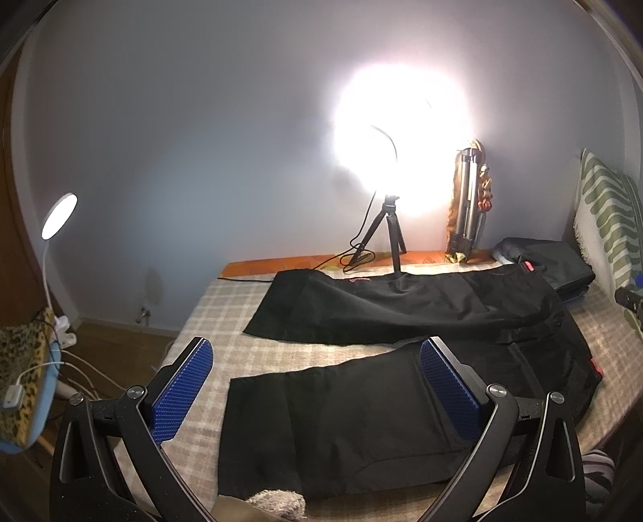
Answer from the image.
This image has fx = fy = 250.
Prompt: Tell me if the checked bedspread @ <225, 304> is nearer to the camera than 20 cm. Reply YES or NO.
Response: NO.

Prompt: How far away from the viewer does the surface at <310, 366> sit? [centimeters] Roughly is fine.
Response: Maybe 37 cm.

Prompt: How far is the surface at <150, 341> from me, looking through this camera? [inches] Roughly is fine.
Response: About 34 in from the camera.

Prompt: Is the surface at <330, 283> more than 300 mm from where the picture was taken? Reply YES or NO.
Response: YES.

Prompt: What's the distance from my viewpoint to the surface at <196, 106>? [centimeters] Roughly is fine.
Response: About 48 cm.

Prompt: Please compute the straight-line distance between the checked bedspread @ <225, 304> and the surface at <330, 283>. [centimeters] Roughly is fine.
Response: ~24 cm

